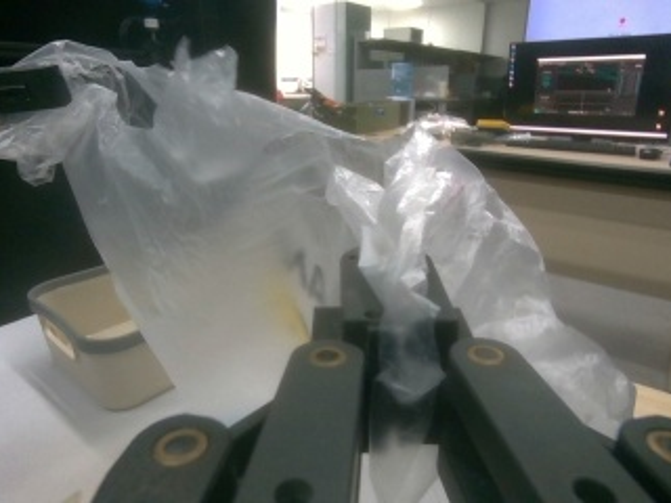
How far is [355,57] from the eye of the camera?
8.715 feet

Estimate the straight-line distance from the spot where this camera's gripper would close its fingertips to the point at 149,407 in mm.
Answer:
424

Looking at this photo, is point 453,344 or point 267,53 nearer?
point 453,344

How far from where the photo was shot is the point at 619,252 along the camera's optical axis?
1.48 m

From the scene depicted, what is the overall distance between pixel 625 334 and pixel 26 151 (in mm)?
2180

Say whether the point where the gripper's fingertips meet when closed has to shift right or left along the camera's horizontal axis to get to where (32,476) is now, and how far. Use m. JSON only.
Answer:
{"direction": "left", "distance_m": 0.261}

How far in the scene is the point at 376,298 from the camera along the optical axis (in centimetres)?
9.1

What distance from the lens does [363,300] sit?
0.293 ft

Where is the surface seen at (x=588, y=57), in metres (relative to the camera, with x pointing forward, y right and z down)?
(1.676, 0.943, -0.723)

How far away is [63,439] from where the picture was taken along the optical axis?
0.42 m

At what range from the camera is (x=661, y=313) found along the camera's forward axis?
6.784 ft

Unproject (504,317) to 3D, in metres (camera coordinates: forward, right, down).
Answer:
(0.128, 0.048, 0.019)

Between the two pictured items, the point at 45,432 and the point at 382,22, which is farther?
the point at 382,22

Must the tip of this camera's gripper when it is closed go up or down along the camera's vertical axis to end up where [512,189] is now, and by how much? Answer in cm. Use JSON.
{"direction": "up", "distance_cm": 22.9}

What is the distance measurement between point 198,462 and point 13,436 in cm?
48.4

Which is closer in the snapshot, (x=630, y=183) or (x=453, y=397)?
(x=453, y=397)

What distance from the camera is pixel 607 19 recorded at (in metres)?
3.73

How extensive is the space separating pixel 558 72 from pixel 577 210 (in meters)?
0.61

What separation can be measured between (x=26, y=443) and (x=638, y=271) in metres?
1.65

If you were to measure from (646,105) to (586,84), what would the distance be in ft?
0.73

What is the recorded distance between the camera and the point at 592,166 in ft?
4.49

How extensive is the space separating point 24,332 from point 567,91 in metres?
1.90

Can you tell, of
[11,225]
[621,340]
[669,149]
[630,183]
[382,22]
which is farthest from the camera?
[382,22]

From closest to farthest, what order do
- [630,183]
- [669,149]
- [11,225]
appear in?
[11,225]
[630,183]
[669,149]

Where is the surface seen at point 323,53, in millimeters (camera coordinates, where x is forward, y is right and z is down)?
(2650, -66, -1153)

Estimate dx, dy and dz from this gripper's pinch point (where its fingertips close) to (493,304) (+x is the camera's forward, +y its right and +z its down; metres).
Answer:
(0.015, 0.034, 0.008)

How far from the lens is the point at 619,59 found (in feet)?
5.30
